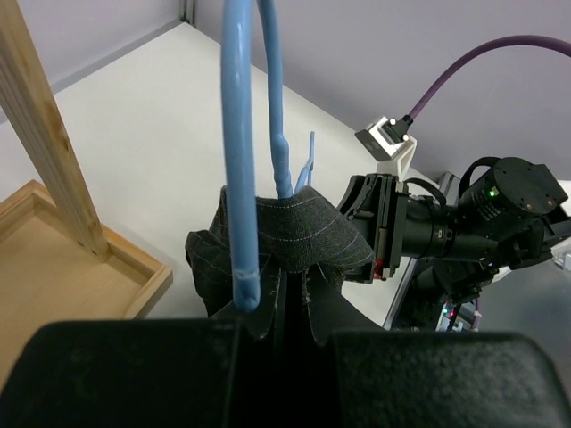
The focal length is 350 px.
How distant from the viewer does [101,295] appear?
1.564 ft

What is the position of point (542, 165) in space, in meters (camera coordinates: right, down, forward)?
(0.226, -0.044, 0.309)

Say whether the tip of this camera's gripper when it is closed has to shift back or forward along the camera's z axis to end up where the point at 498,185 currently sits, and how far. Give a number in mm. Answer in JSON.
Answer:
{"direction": "forward", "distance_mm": 133}

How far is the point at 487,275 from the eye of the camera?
48.9 cm

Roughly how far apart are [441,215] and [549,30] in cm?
43.3

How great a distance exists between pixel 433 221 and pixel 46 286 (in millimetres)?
491

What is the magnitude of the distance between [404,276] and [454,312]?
103mm

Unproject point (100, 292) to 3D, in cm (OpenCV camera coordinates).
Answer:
(-26.3, 10.8, 47.8)

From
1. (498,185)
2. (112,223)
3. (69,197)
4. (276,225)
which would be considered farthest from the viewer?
(112,223)

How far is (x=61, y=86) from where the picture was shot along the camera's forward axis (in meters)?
0.635

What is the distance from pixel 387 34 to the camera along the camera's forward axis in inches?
25.94

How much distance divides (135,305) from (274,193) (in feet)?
1.003

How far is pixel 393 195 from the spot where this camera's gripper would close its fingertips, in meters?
0.198

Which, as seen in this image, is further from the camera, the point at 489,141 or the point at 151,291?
the point at 489,141

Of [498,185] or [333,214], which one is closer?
[333,214]

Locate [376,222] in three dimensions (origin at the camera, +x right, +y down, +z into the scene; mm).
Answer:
(79, 7, 317)

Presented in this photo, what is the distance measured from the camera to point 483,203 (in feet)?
0.987

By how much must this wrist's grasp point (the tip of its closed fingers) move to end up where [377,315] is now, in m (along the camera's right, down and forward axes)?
(0.145, 0.149, 0.431)

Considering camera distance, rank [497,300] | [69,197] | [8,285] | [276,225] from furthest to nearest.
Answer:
[497,300], [8,285], [69,197], [276,225]

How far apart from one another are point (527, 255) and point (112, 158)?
2.003 ft

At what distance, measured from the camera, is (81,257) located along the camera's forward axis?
0.494m

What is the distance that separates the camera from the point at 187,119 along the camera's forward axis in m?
0.674

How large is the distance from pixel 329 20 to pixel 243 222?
0.736m

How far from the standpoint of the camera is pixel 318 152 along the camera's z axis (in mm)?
723

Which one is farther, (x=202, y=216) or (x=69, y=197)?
(x=202, y=216)

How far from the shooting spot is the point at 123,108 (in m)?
0.647

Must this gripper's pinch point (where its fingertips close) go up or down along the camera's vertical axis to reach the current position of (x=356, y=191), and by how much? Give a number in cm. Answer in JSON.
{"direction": "up", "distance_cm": 4.3}
